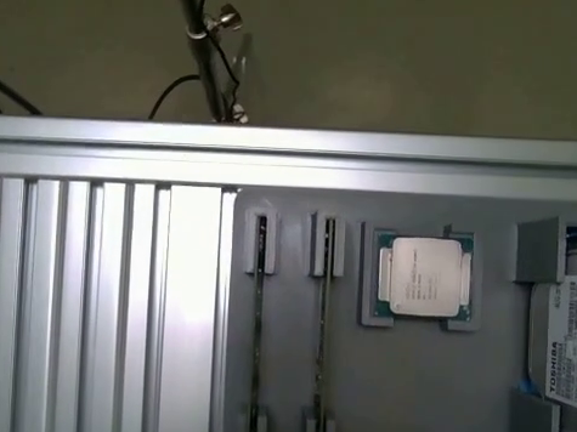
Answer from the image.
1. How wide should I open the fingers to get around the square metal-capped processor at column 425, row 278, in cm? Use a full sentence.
To grasp the square metal-capped processor at column 425, row 278, the gripper must open about 4.0 cm.
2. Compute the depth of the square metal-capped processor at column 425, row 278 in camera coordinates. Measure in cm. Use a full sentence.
Looking through the camera, the square metal-capped processor at column 425, row 278 is about 25.4 cm away.
